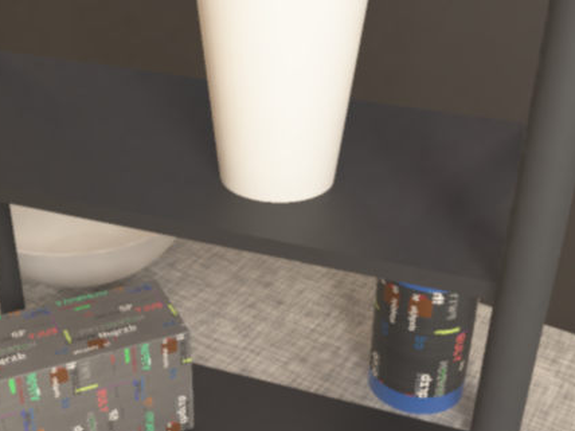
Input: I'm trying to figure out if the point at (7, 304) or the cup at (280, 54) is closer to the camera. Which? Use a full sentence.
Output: Looking at the point at (7, 304) and the cup at (280, 54), what sits nearer the lens is the cup at (280, 54).
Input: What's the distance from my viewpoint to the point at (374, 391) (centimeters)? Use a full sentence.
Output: The distance between the camera and the point at (374, 391) comes out to 57.9 cm.
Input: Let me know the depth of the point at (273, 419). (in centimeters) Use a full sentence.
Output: The depth at the point at (273, 419) is 54.2 cm.
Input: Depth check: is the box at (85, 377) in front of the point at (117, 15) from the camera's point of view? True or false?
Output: true
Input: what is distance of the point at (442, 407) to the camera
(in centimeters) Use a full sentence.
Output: In this image, the depth of the point at (442, 407) is roughly 56.5 cm.
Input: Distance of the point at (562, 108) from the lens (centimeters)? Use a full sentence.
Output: The estimated depth of the point at (562, 108) from the camera is 25.4 cm.
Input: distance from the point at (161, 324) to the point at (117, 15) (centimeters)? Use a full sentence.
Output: The 3D distance between the point at (161, 324) and the point at (117, 15) comes to 76.6 cm.
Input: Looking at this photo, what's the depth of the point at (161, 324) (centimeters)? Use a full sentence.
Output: From the lens, the point at (161, 324) is about 50.0 cm away.
